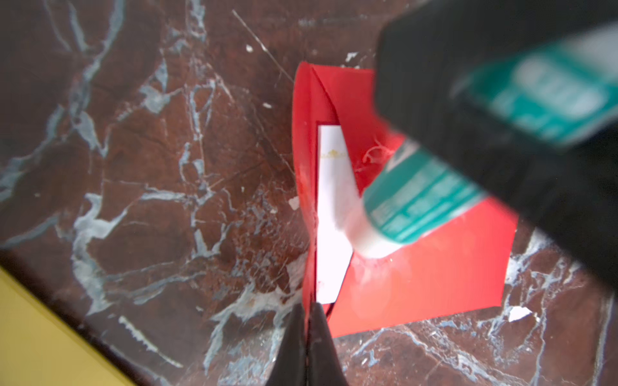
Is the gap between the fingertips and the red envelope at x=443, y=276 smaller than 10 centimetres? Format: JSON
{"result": true}
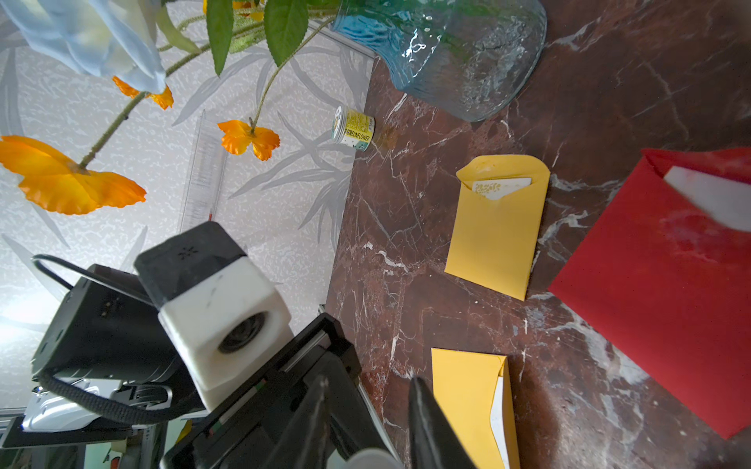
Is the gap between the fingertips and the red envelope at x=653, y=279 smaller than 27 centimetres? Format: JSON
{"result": true}
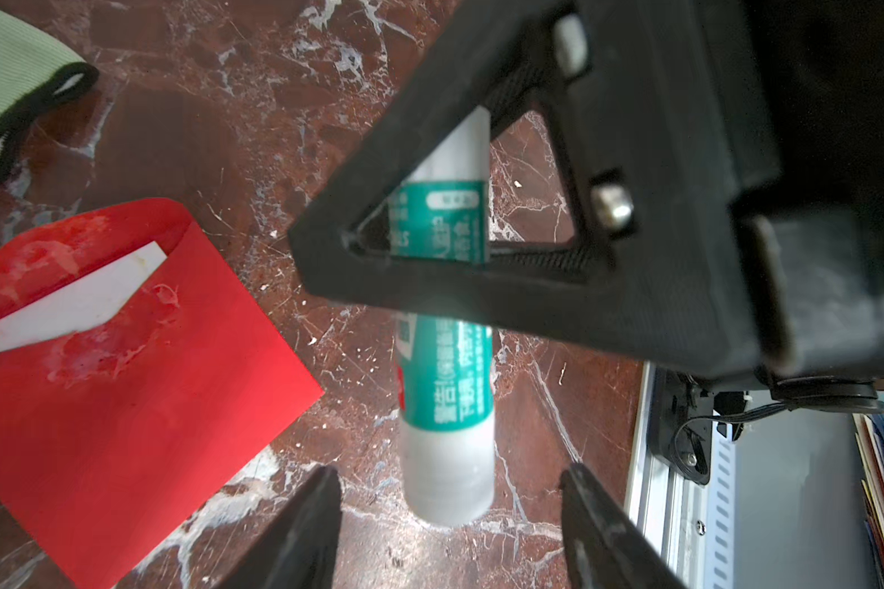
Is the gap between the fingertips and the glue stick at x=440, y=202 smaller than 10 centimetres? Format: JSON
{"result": true}
